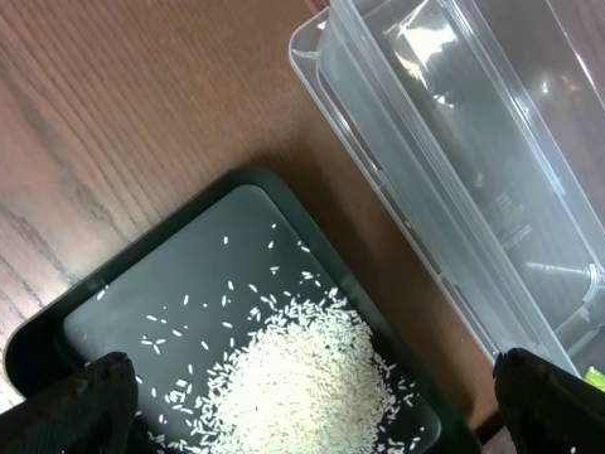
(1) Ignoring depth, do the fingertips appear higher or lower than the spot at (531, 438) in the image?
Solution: higher
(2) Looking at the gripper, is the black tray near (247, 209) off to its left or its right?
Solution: left
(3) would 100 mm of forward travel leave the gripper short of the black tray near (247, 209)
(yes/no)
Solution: yes
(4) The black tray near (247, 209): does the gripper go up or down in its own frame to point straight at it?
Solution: down
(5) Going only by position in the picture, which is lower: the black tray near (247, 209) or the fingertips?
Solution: the fingertips
